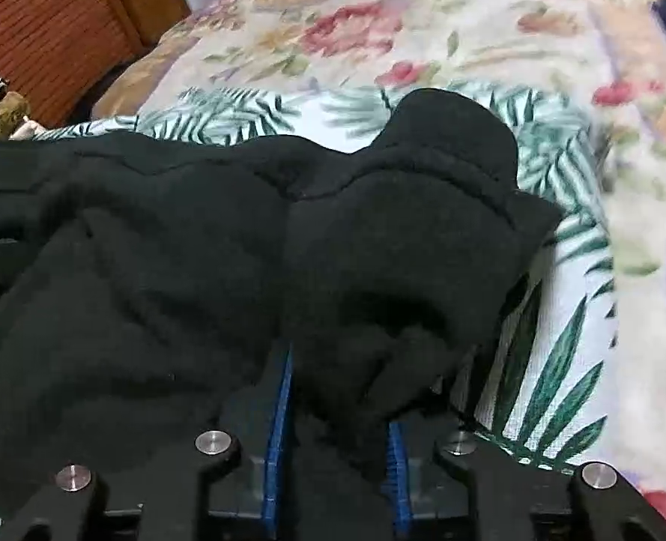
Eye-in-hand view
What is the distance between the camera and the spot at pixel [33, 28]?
96.3 centimetres
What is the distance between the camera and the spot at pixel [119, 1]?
127.1 centimetres
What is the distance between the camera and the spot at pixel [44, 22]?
99.3 centimetres
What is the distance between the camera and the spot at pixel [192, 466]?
7.4 centimetres
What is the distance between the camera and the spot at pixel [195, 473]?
7.3 centimetres
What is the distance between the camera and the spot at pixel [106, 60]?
123.0 centimetres
